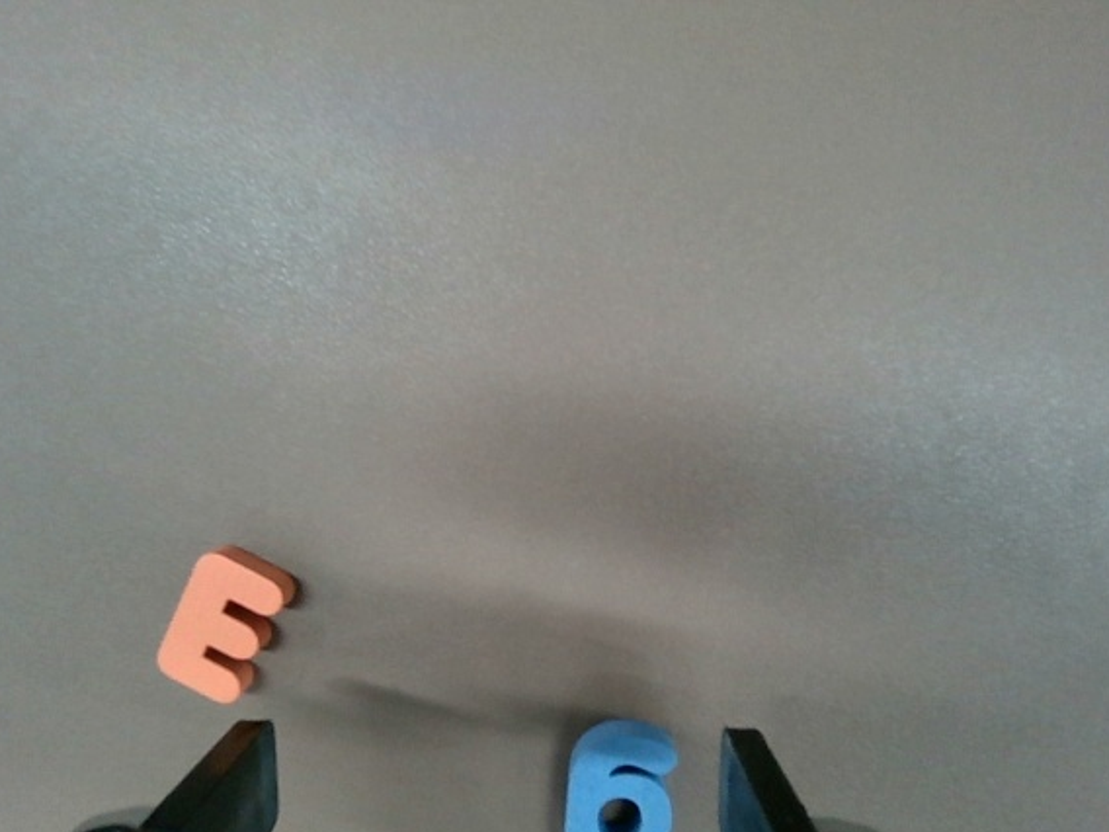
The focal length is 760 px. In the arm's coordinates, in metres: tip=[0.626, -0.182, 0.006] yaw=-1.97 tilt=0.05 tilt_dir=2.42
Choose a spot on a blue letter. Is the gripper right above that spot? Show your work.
Blue letter: at (621, 760)
Going straight down, the gripper lands at: (503, 738)
Error right in the image ~ 0.027 m
Error up in the image ~ -0.002 m
Image right, in the arm's axes = (cos(yaw), sin(yaw)) = (cos(-1.97), sin(-1.97)) = (-0.389, -0.921)
Image up, in the arm's axes = (-sin(yaw), cos(yaw)) = (0.921, -0.389)
Move = error right * image right + error up * image up = 0.027 * (-0.389, -0.921) + (-0.002) * (0.921, -0.389) = (-0.012, -0.024) m
Target = tip + move = (0.626, -0.182) + (-0.012, -0.024) = (0.614, -0.206) m
Distance to move = sqrt((-0.012)**2 + (-0.024)**2) = 0.027 m
Lined up (within 0.02 m)? 0.027 >= 0.02, so no
